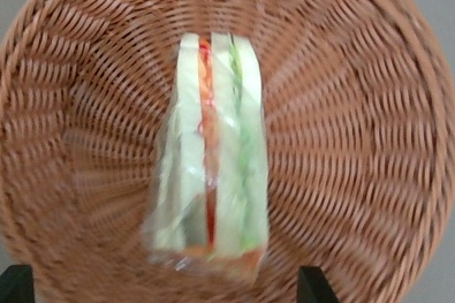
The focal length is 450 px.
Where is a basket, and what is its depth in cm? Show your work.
Position in the image: (356, 67)
Edges: (16, 258), (425, 21)
Size in pixels = √((425 − 16)² + (258 − 21)²) = 473 px
Actual size ≈ 29.0 cm
Distance = focal length × actual size ÷ size in pixels = 450 × 29.0 ÷ 473 = 27.6 cm
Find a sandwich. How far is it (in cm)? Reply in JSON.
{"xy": [213, 157], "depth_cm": 22.2}
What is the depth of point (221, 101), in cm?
24.6
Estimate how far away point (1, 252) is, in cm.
35.4
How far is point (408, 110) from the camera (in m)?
0.28
